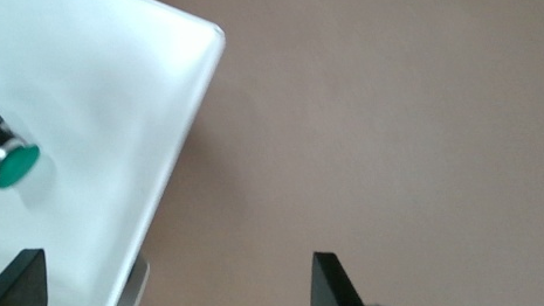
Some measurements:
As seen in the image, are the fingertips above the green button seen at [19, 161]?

no

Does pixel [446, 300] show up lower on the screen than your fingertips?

yes

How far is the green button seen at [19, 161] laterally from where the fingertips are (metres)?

0.123 metres to the left

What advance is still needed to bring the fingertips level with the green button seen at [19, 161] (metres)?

0.152 metres

